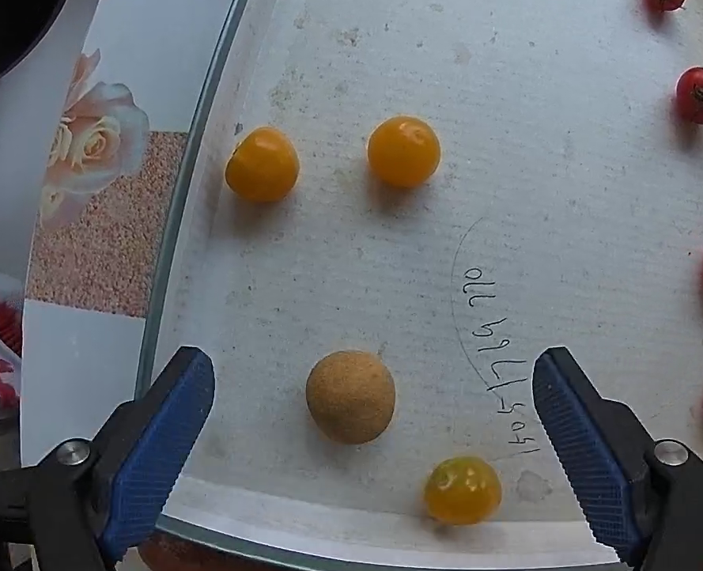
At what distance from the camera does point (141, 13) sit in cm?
15.6

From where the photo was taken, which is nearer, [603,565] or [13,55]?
[603,565]

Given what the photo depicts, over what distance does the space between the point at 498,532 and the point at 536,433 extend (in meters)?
0.035

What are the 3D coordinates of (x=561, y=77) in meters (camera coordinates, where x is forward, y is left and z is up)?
(0.152, -0.076, 0.073)

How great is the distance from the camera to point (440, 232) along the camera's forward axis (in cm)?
14.7

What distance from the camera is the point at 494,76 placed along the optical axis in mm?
151

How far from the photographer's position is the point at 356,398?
4.88 inches

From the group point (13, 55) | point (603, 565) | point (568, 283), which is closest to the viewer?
point (603, 565)

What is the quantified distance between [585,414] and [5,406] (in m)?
0.566

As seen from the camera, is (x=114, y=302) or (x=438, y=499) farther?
(x=114, y=302)

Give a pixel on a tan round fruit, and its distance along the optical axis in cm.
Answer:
(350, 397), 12.4 cm

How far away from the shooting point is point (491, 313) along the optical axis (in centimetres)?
14.6

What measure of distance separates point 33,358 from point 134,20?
0.435 ft

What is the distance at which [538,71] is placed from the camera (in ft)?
0.498

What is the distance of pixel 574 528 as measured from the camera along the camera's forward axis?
14.0 cm

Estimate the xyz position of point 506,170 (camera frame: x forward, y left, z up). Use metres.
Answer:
(0.149, -0.050, 0.036)

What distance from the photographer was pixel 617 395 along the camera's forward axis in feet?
0.474

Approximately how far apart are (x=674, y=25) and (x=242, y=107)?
18.6cm
